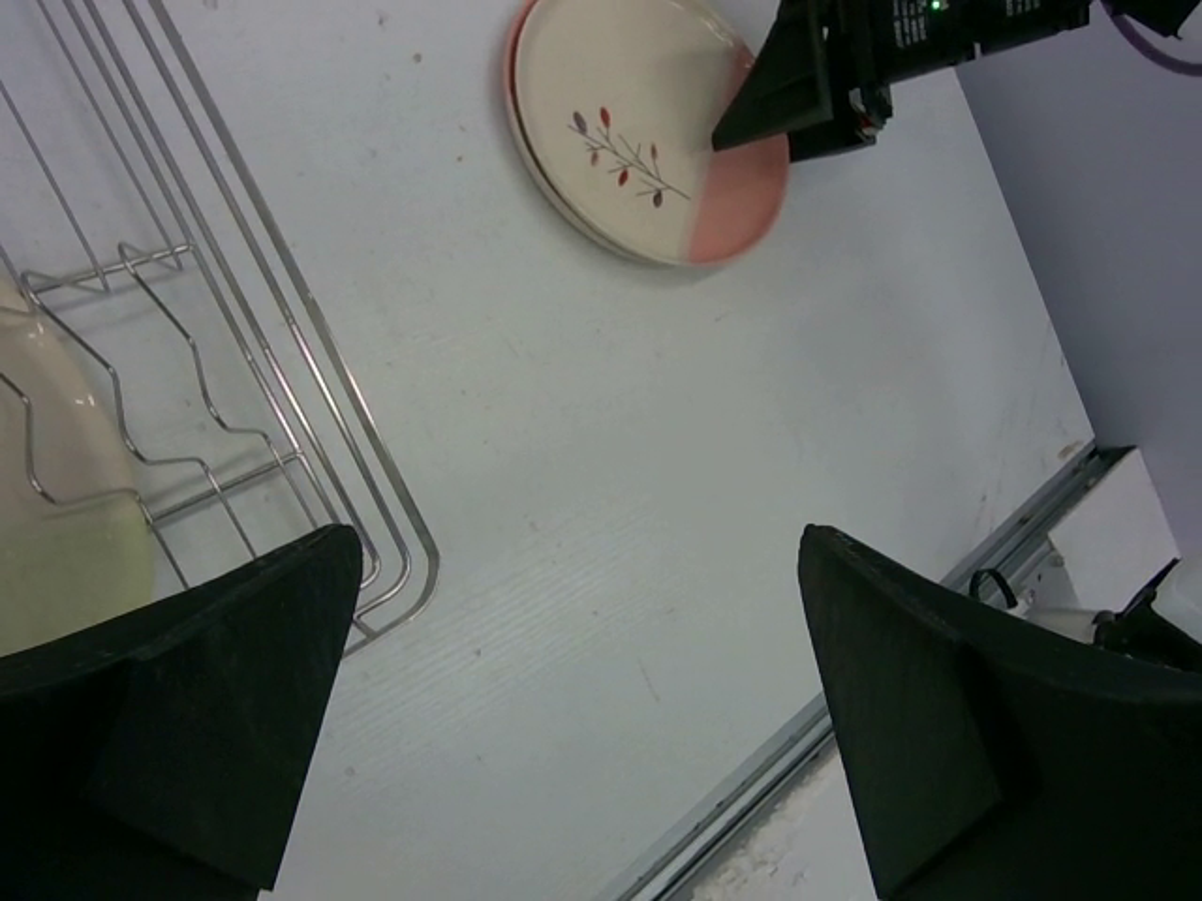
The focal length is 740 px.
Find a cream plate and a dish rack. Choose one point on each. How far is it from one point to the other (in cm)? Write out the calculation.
Cream plate: pixel (624, 83), depth ~ 49.2 cm
Dish rack: pixel (181, 301), depth ~ 35.2 cm
Gap across the image ~ 28.1 cm
Depth gap = 49.2 - 35.2 = 14.0 cm
Distance = sqrt(gap across the image**2 + depth gap**2) = sqrt(28.1**2 + 14.0**2) = 31.4 cm
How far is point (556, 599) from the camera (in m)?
0.431
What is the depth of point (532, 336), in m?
0.442
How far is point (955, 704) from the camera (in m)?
0.084
